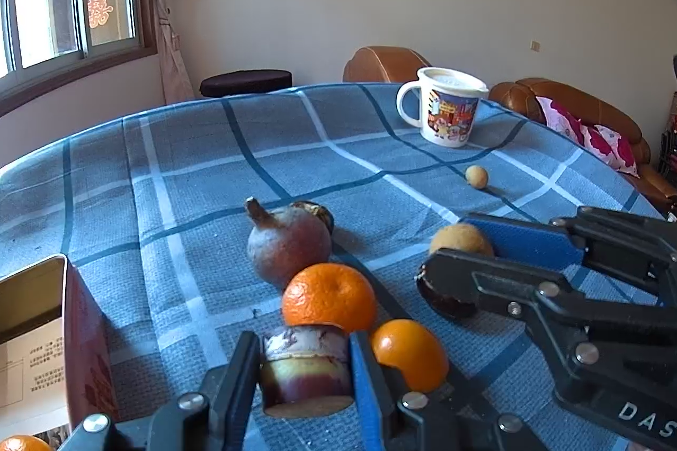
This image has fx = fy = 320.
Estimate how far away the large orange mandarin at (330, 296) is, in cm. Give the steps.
Actual span ≈ 4.5 cm
Endpoints: (284, 291), (375, 301)
Span in pixels = √((375 − 284)² + (301 − 291)²) = 92 px
Depth = focal length × actual span / span in pixels = 320 × 4.5 / 92 = 15.7 cm
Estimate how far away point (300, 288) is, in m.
0.156
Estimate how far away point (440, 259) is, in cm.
11.0
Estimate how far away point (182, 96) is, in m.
2.010
